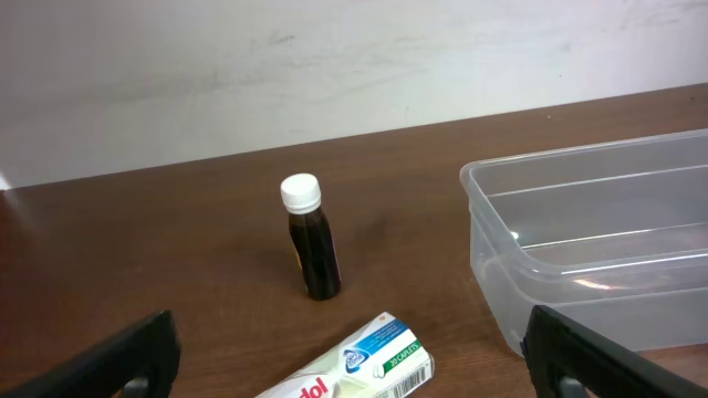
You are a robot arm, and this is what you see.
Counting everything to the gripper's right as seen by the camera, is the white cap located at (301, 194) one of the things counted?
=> No.
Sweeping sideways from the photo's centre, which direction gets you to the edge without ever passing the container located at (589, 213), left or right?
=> Left.
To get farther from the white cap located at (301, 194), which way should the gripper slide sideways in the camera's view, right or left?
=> Right.
